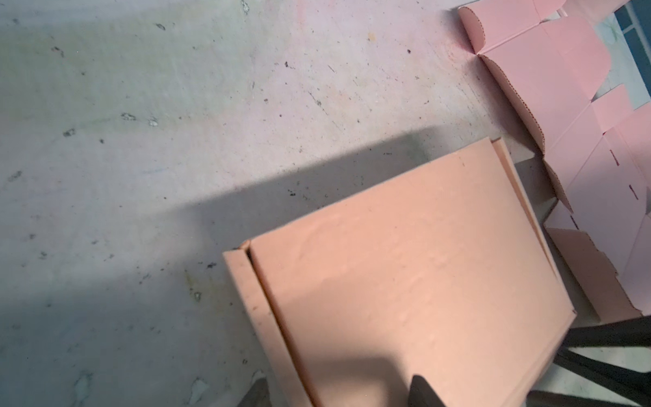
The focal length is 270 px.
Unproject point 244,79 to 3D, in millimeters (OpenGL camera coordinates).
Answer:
(-43, 61, -155)

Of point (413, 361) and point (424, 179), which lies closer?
point (413, 361)

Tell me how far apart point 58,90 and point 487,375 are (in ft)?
0.697

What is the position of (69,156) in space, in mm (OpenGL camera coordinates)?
(-101, 17, -115)

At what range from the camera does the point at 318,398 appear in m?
0.080

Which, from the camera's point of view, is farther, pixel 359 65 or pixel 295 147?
pixel 359 65

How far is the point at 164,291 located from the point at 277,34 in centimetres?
14.4

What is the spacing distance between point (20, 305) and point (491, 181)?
209mm

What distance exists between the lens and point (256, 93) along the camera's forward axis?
0.155m

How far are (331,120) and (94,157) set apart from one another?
4.48 inches

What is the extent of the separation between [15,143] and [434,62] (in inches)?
9.75

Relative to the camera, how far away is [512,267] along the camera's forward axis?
136mm

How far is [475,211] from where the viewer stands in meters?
0.137

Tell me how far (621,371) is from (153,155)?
279 millimetres

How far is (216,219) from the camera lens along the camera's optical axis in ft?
0.420

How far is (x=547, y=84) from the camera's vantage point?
29.0cm

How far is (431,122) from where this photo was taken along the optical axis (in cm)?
20.4

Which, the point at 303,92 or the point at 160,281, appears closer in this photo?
the point at 160,281

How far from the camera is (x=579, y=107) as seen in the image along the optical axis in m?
0.308

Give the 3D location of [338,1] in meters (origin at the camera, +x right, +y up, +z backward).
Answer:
(0.009, 0.128, -0.201)

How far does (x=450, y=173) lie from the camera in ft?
0.460
